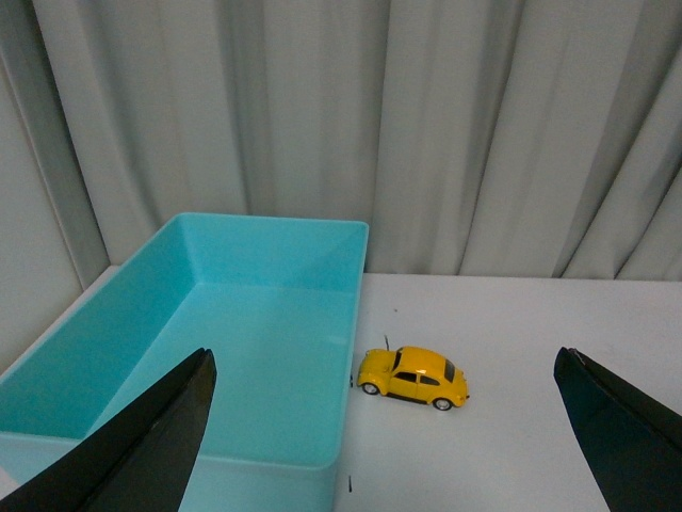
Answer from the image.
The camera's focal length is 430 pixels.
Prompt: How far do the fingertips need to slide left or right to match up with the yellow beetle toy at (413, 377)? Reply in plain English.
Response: The lateral shift required before the jaws line up with the yellow beetle toy at (413, 377) is 0.060 meters to the right.

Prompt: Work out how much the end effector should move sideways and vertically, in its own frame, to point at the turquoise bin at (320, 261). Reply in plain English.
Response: To center the turquoise bin at (320, 261) on the tool axis, the gripper moves 0.034 meters to the left and 0.199 meters down.

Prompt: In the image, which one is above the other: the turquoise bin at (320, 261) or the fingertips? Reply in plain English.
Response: In the image, the turquoise bin at (320, 261) is above the fingertips.

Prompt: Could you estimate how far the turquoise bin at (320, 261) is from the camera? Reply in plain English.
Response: Relative to the camera, the turquoise bin at (320, 261) sits at a depth of 0.538 meters.

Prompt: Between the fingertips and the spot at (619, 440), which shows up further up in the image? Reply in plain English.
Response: In the image, the fingertips appear further up.

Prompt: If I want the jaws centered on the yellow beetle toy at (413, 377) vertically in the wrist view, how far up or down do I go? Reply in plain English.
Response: In the gripper's frame, the yellow beetle toy at (413, 377) sits relative to its pointing line, up or down, at 0.221 meters down.

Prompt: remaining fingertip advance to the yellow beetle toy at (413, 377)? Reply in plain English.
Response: Looking down the gripper's axis, the fingertips are behind the yellow beetle toy at (413, 377) by 0.212 meters.

